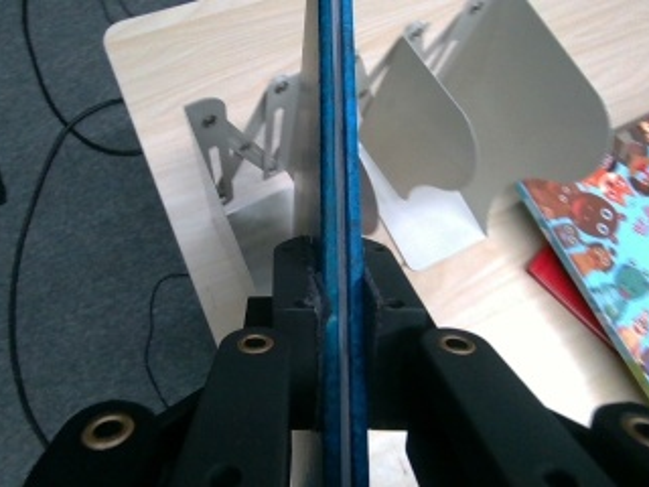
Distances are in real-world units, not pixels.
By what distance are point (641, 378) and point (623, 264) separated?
0.311 feet

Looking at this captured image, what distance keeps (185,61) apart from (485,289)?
1.193 feet

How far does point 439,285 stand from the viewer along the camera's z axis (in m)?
0.409

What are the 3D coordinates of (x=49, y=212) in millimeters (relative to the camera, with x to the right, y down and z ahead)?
(-649, -74, 983)

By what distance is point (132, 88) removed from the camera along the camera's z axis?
16.22 inches

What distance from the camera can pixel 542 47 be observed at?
0.950 ft

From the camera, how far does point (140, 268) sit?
3.229ft

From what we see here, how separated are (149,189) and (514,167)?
0.893 meters

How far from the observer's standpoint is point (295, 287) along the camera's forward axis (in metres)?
0.088

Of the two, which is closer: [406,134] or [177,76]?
[406,134]

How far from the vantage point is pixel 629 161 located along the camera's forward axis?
0.436 meters

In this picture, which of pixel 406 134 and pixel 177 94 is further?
pixel 177 94

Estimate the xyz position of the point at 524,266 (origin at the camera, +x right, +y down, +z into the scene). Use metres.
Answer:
(0.186, 0.022, 0.428)

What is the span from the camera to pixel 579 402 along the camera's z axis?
1.310ft

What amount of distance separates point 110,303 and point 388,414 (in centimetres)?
100.6

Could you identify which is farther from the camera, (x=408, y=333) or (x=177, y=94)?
(x=177, y=94)

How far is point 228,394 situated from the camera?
59 mm

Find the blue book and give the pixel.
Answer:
[333,153]
